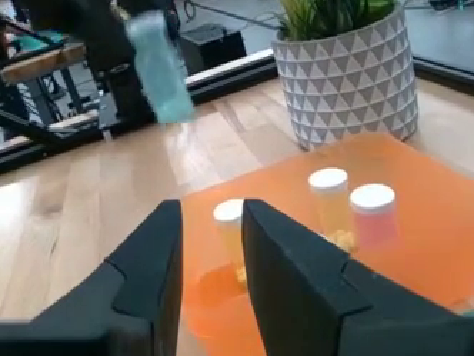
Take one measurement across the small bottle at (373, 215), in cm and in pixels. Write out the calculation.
Real span ~ 2.4 cm
Edge pixels: (354, 217), (394, 214)
Apparent span = sqrt((394 - 354)**2 + (217 - 214)**2) = 40 px
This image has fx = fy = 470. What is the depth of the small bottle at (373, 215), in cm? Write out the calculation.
Distance = focal length * real span / apparent span = 470 * 2.4 / 40 = 28.2 cm
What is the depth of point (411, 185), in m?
0.323
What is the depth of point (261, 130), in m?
0.596
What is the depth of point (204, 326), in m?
0.251
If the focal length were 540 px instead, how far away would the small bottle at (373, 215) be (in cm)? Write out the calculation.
Distance = focal length * real span / apparent span = 540 * 2.4 / 40 = 32.4 cm
